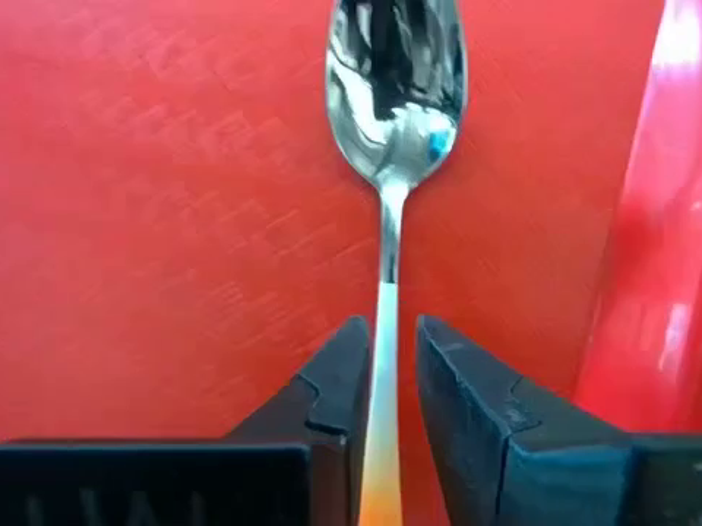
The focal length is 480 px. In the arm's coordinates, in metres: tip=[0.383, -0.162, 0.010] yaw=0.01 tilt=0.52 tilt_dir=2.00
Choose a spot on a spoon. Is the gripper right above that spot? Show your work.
Spoon: pixel (397, 59)
Where the gripper would land: (407, 345)
Error right in the image ≈ 0.000 m
Error up in the image ≈ 0.066 m
Image right, in the arm's axes = (cos(yaw), sin(yaw)) = (cos(0.01), sin(0.01)) = (1.000, 0.010)
Image up, in the arm's axes = (-sin(yaw), cos(yaw)) = (-0.010, 1.000)
Move = error right × image right + error up × image up = 0.000 × (1.000, 0.010) + 0.066 × (-0.010, 1.000) = (-0.001, 0.066) m
Target = tip + move = (0.383, -0.162) + (-0.001, 0.066) = (0.382, -0.096) m
Length of the move = √((-0.001)² + 0.066²) = 0.066 m
Lined up (within 0.02 m)? 0.066 ≥ 0.02, so no
